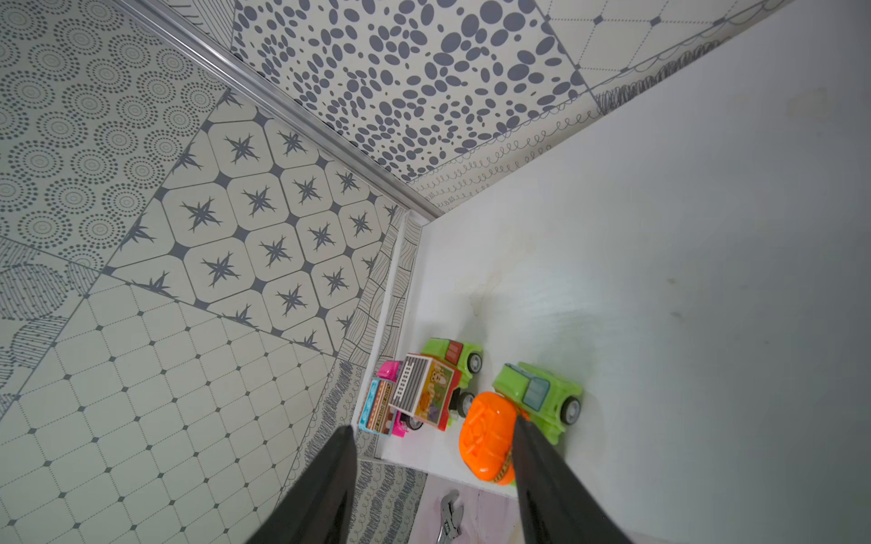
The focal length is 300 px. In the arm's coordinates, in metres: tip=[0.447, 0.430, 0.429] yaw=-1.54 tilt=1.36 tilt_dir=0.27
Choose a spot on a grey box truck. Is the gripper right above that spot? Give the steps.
Grey box truck: at (423, 395)
Going straight down, the gripper lands at: (507, 465)
Gap right in the image ≈ -0.041 m
Gap up in the image ≈ 0.035 m
Image right, in the arm's axes = (cos(yaw), sin(yaw)) = (cos(-1.54), sin(-1.54)) = (0.031, -1.000)
Image up, in the arm's axes = (-sin(yaw), cos(yaw)) = (1.000, 0.031)
Move = gap right * image right + gap up * image up = -0.041 * (0.031, -1.000) + 0.035 * (1.000, 0.031) = (0.034, 0.042) m
Goal = tip + move = (0.447, 0.430) + (0.034, 0.042) = (0.481, 0.472) m
Length of the move = sqrt(0.034^2 + 0.042^2) = 0.054 m
Lined up (within 0.02 m)? 0.054 >= 0.02, so no
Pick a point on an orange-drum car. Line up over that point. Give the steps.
Orange-drum car: at (490, 437)
Going straight down, the gripper lands at: (507, 465)
Gap right in the image ≈ -0.004 m
Gap up in the image ≈ 0.009 m
Image right, in the arm's axes = (cos(yaw), sin(yaw)) = (cos(-1.54), sin(-1.54)) = (0.031, -1.000)
Image up, in the arm's axes = (-sin(yaw), cos(yaw)) = (1.000, 0.031)
Move = gap right * image right + gap up * image up = -0.004 * (0.031, -1.000) + 0.009 * (1.000, 0.031) = (0.009, 0.004) m
Goal = tip + move = (0.447, 0.430) + (0.009, 0.004) = (0.456, 0.434) m
Length of the move = sqrt(0.009^2 + 0.004^2) = 0.010 m
Lined up to begin with (within 0.02 m)? 0.010 < 0.02, so yes
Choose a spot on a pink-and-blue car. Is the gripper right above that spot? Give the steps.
Pink-and-blue car: at (379, 412)
Going straight down, the gripper lands at: (507, 465)
Gap right in the image ≈ -0.087 m
Gap up in the image ≈ 0.041 m
Image right, in the arm's axes = (cos(yaw), sin(yaw)) = (cos(-1.54), sin(-1.54)) = (0.031, -1.000)
Image up, in the arm's axes = (-sin(yaw), cos(yaw)) = (1.000, 0.031)
Move = gap right * image right + gap up * image up = -0.087 * (0.031, -1.000) + 0.041 * (1.000, 0.031) = (0.038, 0.088) m
Goal = tip + move = (0.447, 0.430) + (0.038, 0.088) = (0.485, 0.518) m
Length of the move = sqrt(0.038^2 + 0.088^2) = 0.096 m
Lined up (within 0.02 m)? 0.096 >= 0.02, so no
